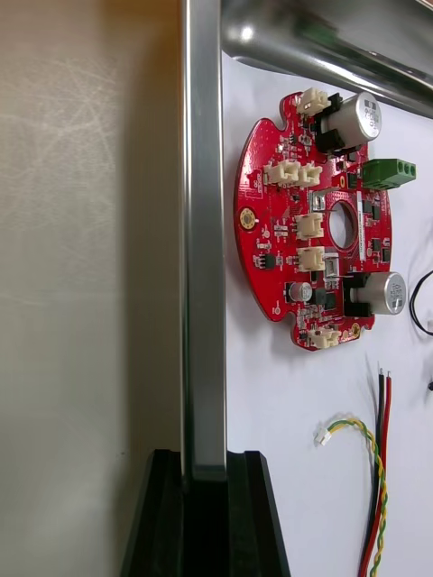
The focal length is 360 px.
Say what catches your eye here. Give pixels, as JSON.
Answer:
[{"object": "metal tray", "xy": [203, 270]}]

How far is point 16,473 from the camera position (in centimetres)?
10.1

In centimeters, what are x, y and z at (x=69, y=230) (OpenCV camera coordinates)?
(-4.2, -1.8, 10.8)

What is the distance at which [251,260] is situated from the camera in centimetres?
14.2

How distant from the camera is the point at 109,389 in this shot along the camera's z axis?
0.371 feet

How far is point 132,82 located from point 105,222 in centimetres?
4.9

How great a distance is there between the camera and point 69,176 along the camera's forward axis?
0.356 feet

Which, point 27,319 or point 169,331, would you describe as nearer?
point 27,319

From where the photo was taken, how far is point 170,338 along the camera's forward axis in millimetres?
123

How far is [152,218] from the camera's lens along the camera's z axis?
0.12m

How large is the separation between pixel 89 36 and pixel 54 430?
0.12 meters

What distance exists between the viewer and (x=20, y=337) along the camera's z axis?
0.10 m

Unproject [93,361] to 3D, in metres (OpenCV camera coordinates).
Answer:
(-0.036, 0.023, 0.111)

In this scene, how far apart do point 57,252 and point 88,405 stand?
0.05m

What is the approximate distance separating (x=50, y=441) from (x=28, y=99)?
101 millimetres

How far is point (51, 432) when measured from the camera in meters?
0.10
